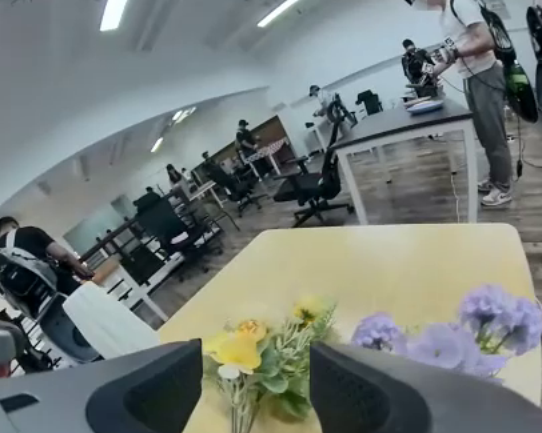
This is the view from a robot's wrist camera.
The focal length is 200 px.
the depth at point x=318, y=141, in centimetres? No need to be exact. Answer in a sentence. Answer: Point x=318, y=141 sits 556 centimetres from the camera.
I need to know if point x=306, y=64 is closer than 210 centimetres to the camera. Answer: Nope
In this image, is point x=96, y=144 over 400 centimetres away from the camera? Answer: Nope
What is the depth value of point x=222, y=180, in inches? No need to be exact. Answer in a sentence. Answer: Point x=222, y=180 is at a depth of 135 inches.
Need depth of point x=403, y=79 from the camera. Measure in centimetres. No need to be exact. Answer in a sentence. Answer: The estimated depth of point x=403, y=79 from the camera is 366 centimetres.
